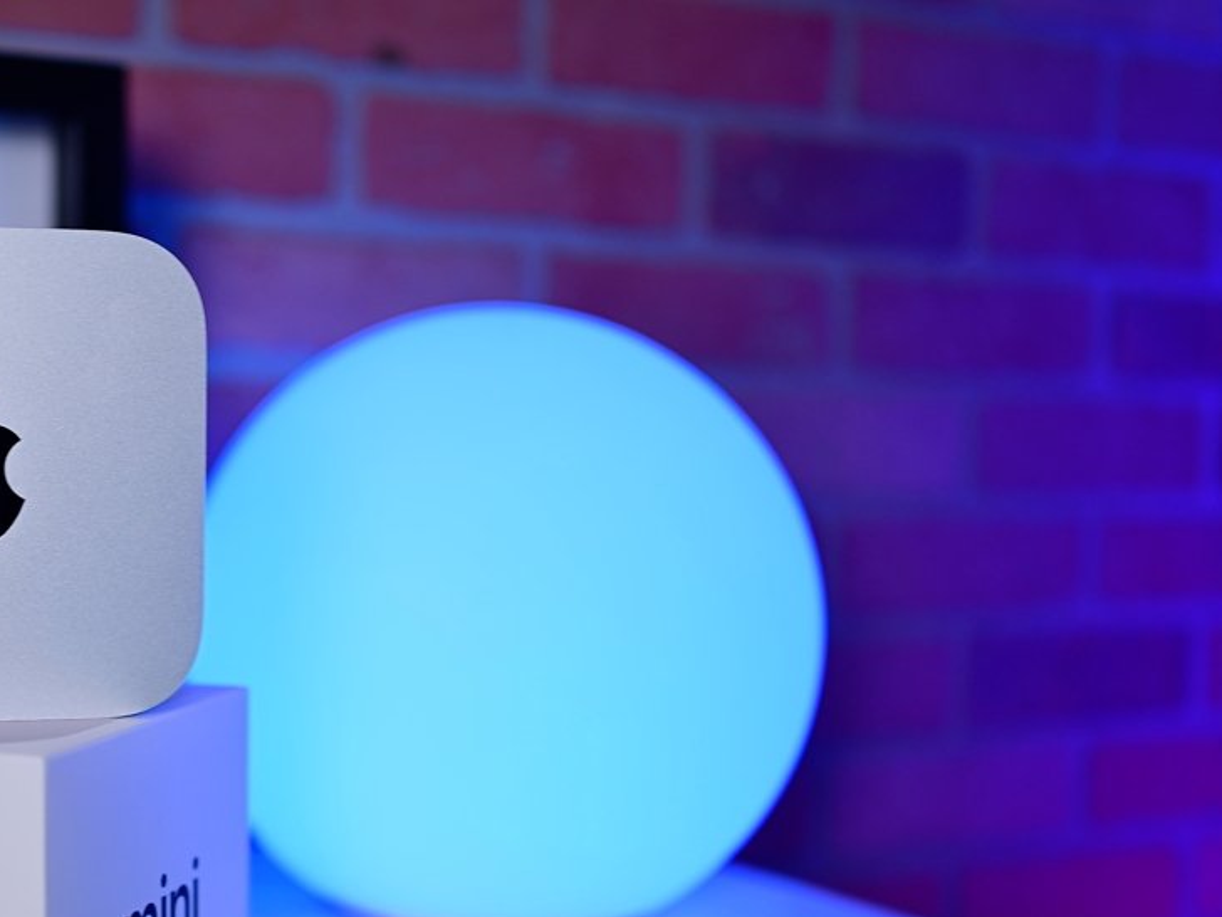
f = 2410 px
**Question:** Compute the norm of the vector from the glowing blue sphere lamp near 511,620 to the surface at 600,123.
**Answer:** 37.9 centimeters

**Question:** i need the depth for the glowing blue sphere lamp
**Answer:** 73.4 centimeters

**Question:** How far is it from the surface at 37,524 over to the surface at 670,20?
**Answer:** 53.2 centimeters

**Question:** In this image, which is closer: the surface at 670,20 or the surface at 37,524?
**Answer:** The surface at 37,524

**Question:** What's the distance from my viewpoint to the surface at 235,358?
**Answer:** 97.2 centimeters

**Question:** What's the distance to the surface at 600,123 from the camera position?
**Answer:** 103.8 centimeters

